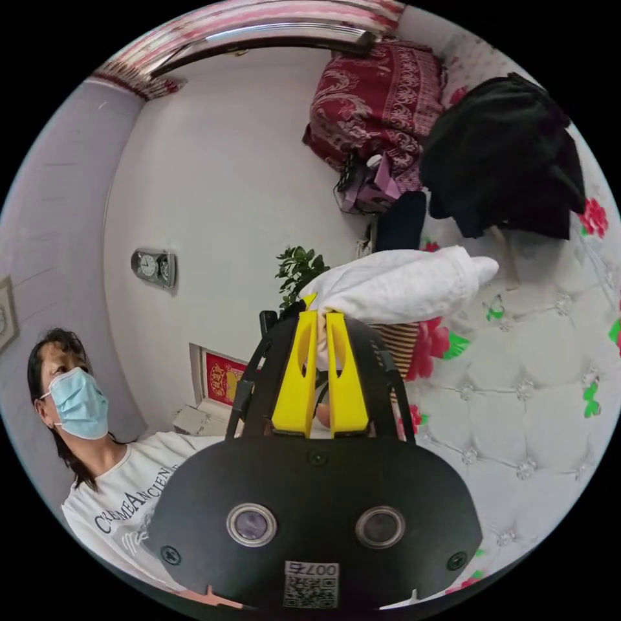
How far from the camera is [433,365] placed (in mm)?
375

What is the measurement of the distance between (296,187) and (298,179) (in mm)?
61

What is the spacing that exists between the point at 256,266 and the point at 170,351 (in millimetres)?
1318

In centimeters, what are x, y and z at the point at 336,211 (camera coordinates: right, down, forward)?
(17.0, -70.0, 109.5)

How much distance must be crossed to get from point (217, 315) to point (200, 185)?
1.060 meters

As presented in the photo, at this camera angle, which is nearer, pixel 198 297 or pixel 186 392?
pixel 198 297

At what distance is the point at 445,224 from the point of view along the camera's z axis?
16.80 inches

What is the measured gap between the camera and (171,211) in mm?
1078

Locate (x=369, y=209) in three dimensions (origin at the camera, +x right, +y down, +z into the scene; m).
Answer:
(0.340, -0.619, 0.920)

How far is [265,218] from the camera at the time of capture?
1118 millimetres

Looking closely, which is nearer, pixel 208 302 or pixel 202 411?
pixel 208 302

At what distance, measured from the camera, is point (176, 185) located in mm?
1005

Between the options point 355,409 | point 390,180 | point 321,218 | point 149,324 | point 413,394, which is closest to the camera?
point 355,409

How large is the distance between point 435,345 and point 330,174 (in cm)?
122.1

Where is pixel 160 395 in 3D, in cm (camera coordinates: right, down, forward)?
(-200.3, 104.9, 175.2)

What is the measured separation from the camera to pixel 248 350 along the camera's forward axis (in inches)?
57.01

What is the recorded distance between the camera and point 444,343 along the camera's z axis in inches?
14.28

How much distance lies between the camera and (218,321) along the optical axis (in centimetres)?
137.7

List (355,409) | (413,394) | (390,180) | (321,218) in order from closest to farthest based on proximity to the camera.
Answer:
(355,409) < (413,394) < (390,180) < (321,218)

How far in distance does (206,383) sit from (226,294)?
119.1 centimetres

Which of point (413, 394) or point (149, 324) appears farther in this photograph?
point (149, 324)

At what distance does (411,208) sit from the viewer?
0.559 meters

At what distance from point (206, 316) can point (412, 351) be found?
58.28 inches
